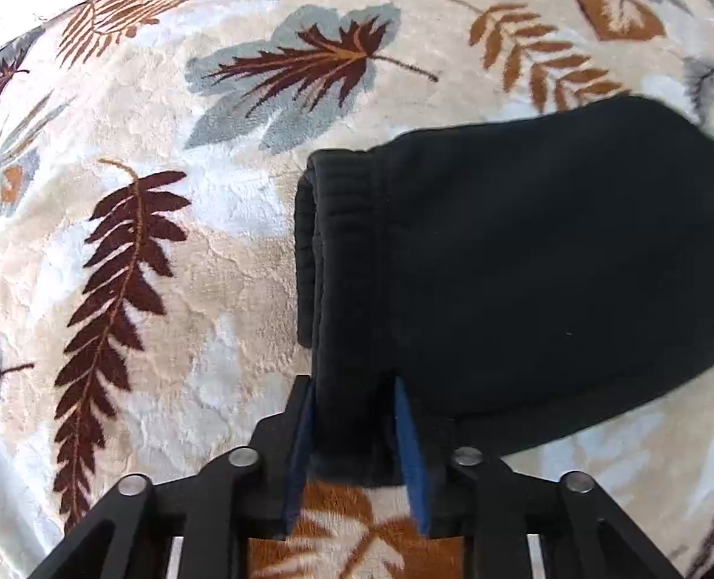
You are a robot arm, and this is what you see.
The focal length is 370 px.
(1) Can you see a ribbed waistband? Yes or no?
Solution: Yes
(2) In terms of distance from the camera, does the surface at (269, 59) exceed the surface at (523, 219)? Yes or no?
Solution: Yes
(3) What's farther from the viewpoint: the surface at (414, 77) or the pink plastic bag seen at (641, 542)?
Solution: Not found
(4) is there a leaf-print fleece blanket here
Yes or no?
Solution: Yes
